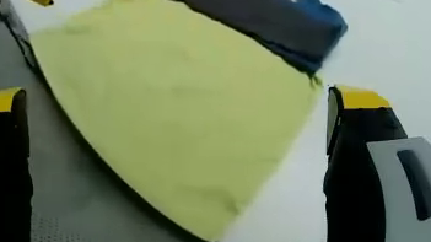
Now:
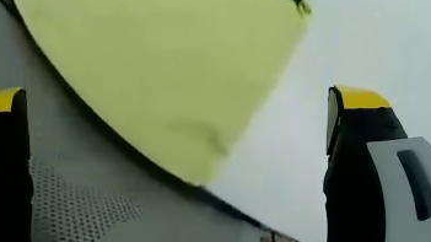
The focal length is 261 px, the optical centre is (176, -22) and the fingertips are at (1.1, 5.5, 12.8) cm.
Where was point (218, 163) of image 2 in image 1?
[232, 221]
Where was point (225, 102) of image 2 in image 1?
[239, 170]
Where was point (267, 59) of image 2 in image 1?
[279, 131]
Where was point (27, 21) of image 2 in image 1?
[54, 88]
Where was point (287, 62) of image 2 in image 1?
[298, 132]
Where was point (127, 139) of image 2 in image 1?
[145, 198]
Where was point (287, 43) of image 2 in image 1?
[299, 116]
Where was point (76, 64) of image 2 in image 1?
[100, 132]
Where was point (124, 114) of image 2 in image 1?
[143, 177]
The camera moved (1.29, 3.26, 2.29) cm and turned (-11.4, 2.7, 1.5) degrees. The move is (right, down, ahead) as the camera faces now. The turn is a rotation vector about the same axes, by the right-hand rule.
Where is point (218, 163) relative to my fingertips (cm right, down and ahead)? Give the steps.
Same point in image 1: (232, 221)
Lens distortion: too large to triangulate
Estimated depth ≈ 17.1 cm
Right of the camera ≈ 3.4 cm
Down from the camera ≈ 15.1 cm
From the fingertips = (right, down, depth) - fingertips = (3.4, 15.1, 17.1) - (1.1, 5.5, 12.8) = (2.3, 9.6, 4.3) cm
Between the fingers? no
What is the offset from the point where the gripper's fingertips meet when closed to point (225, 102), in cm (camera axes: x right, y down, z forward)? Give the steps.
Same point in image 1: (239, 170)
Lens distortion: too large to triangulate
Estimated depth ≈ 21.2 cm
Right of the camera ≈ 4.4 cm
Down from the camera ≈ 11.1 cm
From the fingertips = (right, down, depth) - fingertips = (4.4, 11.1, 21.2) - (1.1, 5.5, 12.8) = (3.3, 5.6, 8.4) cm
Between the fingers? no
